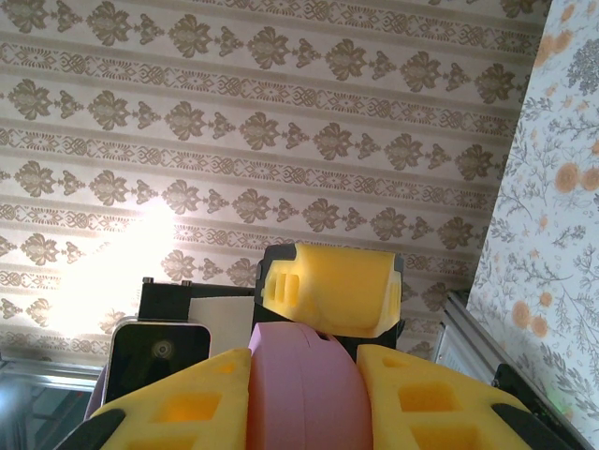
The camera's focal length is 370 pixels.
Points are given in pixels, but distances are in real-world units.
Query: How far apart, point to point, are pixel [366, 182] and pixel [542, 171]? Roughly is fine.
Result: 285 mm.
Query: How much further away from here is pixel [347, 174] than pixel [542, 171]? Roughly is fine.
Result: 169 mm.
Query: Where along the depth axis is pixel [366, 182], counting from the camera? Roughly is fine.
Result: 698 mm.
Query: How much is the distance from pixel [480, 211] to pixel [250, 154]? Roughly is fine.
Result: 460 mm.
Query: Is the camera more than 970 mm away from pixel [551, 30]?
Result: No.
